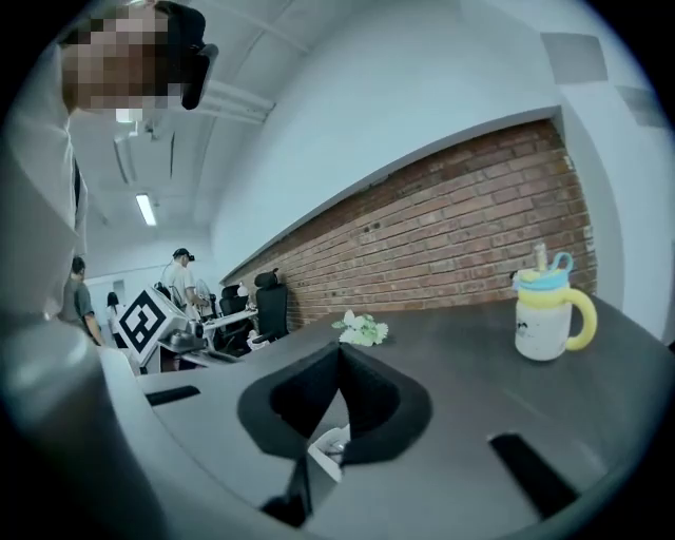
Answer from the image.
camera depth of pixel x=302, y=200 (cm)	102.7
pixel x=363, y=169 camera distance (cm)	71.2
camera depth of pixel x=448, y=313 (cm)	50.4
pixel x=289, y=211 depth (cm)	113.1
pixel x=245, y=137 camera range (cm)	155.1
